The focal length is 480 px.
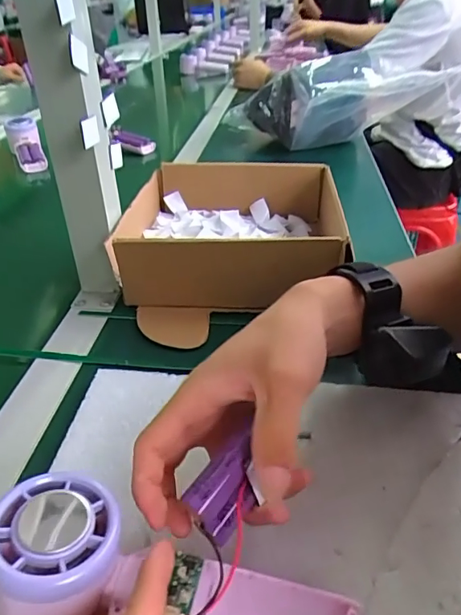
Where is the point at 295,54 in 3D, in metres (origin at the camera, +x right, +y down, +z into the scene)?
(0.234, -0.901, 1.721)

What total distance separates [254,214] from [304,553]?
1.336 feet

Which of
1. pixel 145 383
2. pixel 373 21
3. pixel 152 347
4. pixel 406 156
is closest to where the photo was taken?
pixel 145 383

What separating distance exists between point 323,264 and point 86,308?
0.222m

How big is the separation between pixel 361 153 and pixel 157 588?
0.843m

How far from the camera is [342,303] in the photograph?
300mm

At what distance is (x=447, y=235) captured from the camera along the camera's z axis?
1.406 m

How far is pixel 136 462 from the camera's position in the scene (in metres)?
0.233

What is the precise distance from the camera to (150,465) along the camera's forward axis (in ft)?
0.767

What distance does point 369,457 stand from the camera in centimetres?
29.6

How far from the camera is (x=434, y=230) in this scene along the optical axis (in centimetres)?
139.0

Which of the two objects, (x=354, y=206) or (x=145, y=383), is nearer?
(x=145, y=383)

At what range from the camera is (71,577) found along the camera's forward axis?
0.622ft

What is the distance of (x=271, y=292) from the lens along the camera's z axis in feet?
1.412

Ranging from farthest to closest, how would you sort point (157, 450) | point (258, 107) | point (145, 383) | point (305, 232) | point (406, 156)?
1. point (406, 156)
2. point (258, 107)
3. point (305, 232)
4. point (145, 383)
5. point (157, 450)

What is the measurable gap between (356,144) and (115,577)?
34.46 inches

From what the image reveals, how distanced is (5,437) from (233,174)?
38.0cm

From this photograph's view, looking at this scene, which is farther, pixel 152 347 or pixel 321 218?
pixel 321 218

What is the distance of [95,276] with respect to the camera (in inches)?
18.27

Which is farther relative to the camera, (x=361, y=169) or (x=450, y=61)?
(x=450, y=61)

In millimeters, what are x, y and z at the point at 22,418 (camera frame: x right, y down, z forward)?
(-150, 80, 347)

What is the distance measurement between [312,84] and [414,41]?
58.6 cm

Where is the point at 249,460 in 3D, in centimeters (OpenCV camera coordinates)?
(0.9, 7.5, 23.6)
